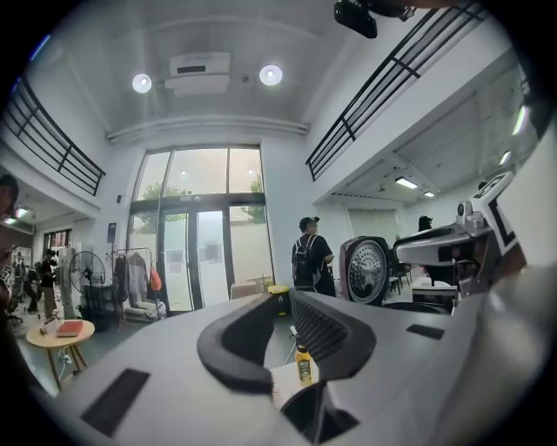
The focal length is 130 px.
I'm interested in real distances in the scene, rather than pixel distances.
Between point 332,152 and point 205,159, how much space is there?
3.243 metres

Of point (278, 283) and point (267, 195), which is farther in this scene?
point (267, 195)

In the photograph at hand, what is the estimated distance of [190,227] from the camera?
259.0 centimetres

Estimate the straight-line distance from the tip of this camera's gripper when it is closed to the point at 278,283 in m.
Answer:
2.794

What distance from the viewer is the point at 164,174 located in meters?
2.581

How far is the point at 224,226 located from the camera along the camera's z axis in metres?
2.836

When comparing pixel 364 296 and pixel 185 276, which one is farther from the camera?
pixel 185 276

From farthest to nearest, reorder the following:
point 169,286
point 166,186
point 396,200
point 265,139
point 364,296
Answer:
point 396,200
point 265,139
point 166,186
point 169,286
point 364,296

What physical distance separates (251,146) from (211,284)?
379.7cm

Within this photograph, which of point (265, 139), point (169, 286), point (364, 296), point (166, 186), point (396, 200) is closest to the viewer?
point (364, 296)

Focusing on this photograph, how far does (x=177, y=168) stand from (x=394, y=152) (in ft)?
15.973

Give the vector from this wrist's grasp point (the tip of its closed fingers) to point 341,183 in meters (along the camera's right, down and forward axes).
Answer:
(1.176, -0.886, 2.280)

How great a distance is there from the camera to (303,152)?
3.675m

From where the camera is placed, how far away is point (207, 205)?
110.06 inches

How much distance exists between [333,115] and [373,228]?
3561mm

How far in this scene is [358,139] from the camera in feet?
5.734

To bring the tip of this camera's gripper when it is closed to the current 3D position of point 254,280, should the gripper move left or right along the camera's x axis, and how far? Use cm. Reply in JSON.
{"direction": "left", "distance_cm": 59.9}

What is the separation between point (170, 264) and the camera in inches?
89.64

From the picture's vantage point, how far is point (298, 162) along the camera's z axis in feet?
11.562

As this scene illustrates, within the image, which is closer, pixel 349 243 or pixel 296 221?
pixel 349 243

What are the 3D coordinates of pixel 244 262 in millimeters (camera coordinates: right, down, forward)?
(-802, 819, 2780)

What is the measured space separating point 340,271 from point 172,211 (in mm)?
3488

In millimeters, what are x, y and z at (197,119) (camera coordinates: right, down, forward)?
(-2145, -2727, 2494)

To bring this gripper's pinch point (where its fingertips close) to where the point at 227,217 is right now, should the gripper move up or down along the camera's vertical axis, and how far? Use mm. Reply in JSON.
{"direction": "up", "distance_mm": 243}

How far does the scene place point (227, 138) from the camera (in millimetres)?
3127

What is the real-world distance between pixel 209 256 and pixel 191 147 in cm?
311.5

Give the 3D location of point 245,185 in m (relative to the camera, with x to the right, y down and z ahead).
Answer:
(-0.901, -1.006, 3.194)
